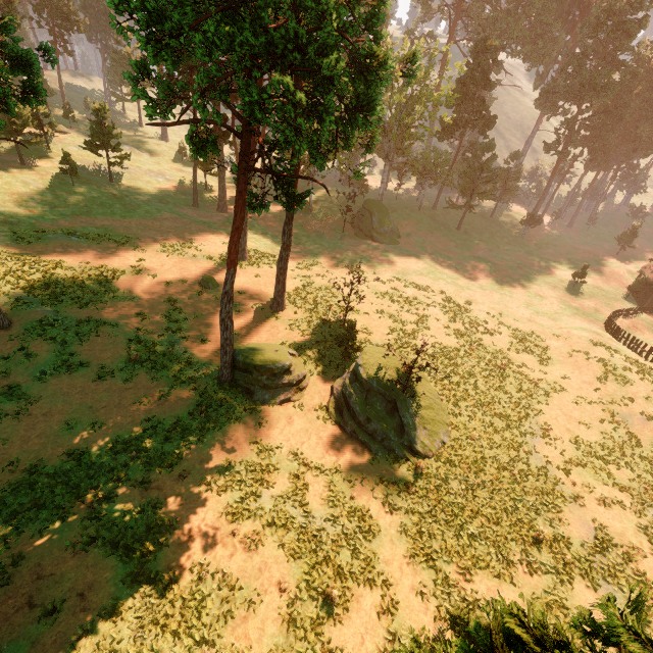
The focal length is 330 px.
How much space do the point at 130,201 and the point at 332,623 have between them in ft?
146

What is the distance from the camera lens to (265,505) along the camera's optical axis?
14773 millimetres

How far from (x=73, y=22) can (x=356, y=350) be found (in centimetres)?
7575

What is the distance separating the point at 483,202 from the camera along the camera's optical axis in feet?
230

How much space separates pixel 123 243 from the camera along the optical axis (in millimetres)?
31859

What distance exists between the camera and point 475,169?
2098 inches

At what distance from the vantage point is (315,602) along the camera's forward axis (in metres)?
12.1

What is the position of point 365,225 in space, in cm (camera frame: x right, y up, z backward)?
(599, 1531, -4975)

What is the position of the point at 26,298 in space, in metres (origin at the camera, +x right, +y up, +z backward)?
(-20.39, 1.90, -22.16)

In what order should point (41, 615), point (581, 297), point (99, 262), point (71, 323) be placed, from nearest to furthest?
point (41, 615)
point (71, 323)
point (99, 262)
point (581, 297)

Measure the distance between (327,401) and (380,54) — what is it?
17.4m

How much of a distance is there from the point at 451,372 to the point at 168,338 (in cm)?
2122

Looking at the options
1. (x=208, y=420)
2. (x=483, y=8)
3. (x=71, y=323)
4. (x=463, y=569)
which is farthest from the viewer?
(x=483, y=8)

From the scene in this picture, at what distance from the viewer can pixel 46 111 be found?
39.8 meters

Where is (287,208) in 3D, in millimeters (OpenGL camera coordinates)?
(-2265, 6796, -18828)

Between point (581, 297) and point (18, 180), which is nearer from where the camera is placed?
point (18, 180)

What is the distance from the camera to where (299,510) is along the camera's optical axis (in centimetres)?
1503

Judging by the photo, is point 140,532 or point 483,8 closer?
point 140,532

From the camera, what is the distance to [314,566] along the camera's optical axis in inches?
516

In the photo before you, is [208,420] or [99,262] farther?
[99,262]

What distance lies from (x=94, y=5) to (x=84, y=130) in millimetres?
36330

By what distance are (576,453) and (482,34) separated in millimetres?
77056

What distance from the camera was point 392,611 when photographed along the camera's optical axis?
12.6 meters
